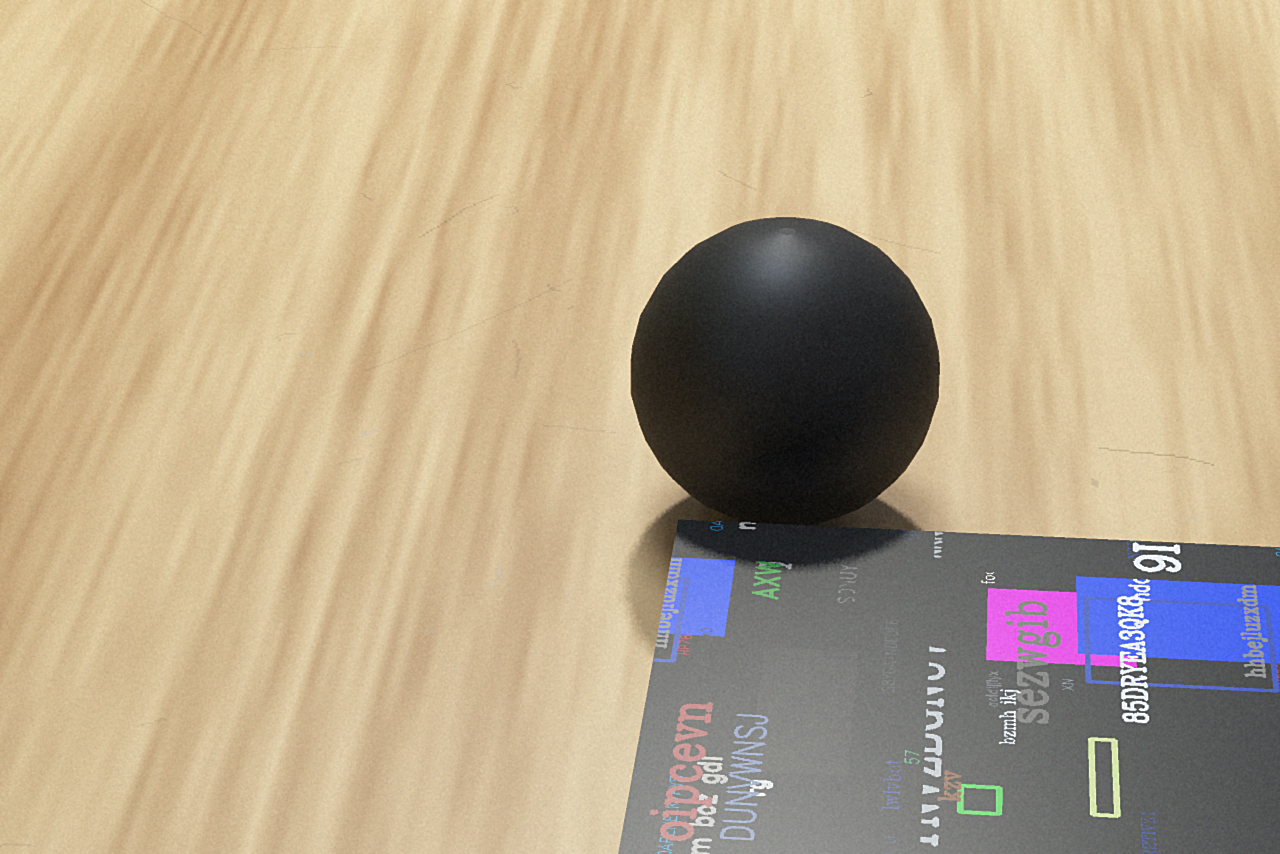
Quick sanity check: the ball @ (785, 371) more than 9 inches out from the camera? Yes.
How far away does pixel (1054, 551) sit from the point where this was shot? Answer in a sentence. From the lens, pixel (1054, 551) is about 17.6 inches away.
Identify whichever of pixel (1197, 12) and pixel (434, 310) lies farther from the camera. Answer in a sentence. Of pixel (1197, 12) and pixel (434, 310), the one sitting further away is pixel (1197, 12).
Between pixel (808, 586) and pixel (318, 300), which is nearer the lens? Answer in a sentence. Comparing pixel (318, 300) with pixel (808, 586), the nearer to the camera is pixel (808, 586).
Say the depth of pixel (790, 596). Answer in a sentence. The depth of pixel (790, 596) is 17.3 inches.
What's the depth of pixel (828, 665) in this frame? Answer in a sentence. Looking through the camera, pixel (828, 665) is about 16.7 inches away.
What distance is there between pixel (1054, 551) and the ball @ (785, 371)? Answer in a sentence. Pixel (1054, 551) and the ball @ (785, 371) are 1.7 inches apart.
Pixel (790, 596) and pixel (828, 665): distance? Answer in a sentence. The distance from pixel (790, 596) to pixel (828, 665) is 0.7 inches.
